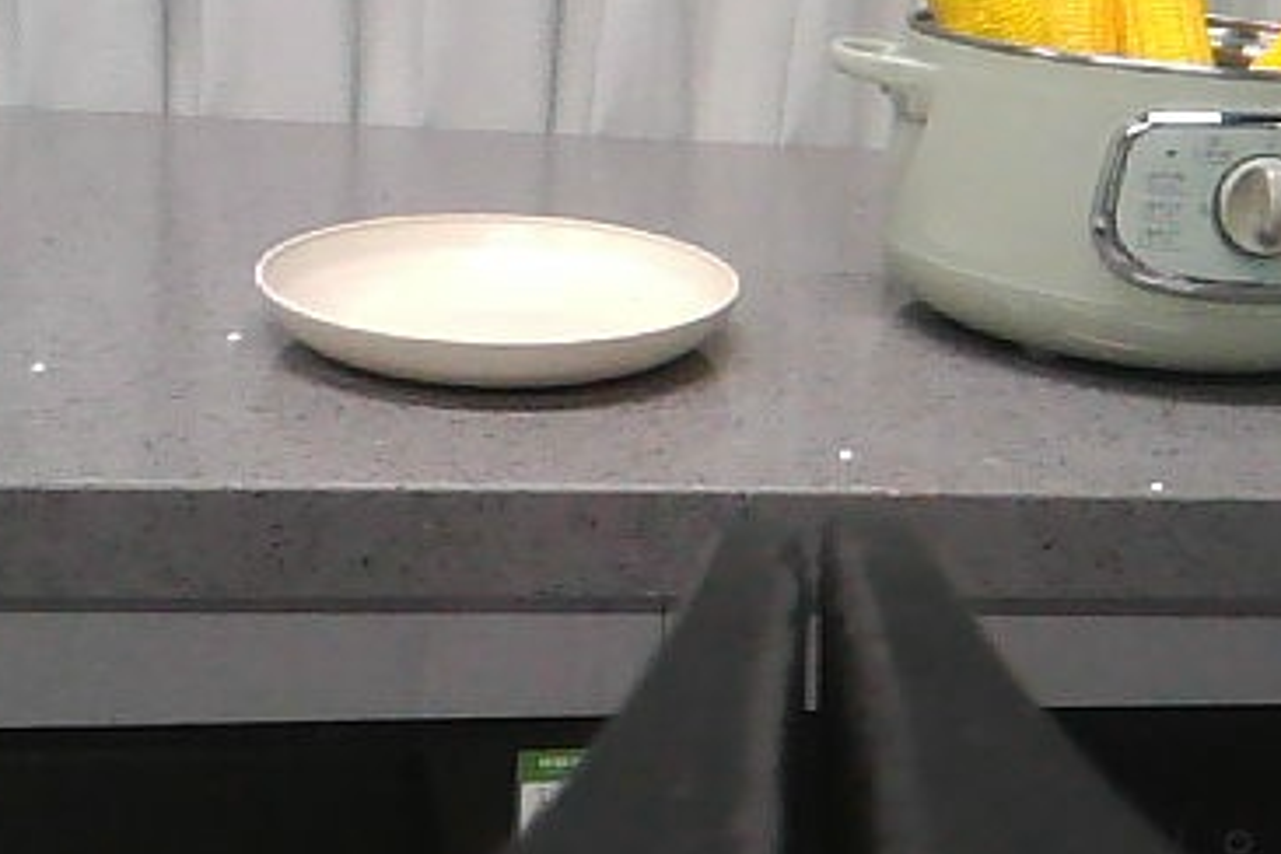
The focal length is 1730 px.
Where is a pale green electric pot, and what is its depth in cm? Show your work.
Location: (1212, 218)
Endpoints: (1152, 365), (1158, 64)
Size in pixels = sqrt((1158 - 1152)**2 + (365 - 64)**2) = 301 px
Actual size ~ 12.0 cm
Depth = focal length * actual size / size in pixels = 1730 * 12.0 / 301 = 69.0 cm
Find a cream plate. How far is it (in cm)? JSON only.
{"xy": [460, 302], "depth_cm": 72.0}
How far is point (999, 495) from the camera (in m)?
0.586
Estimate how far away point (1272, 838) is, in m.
0.647
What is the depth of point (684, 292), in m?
0.737
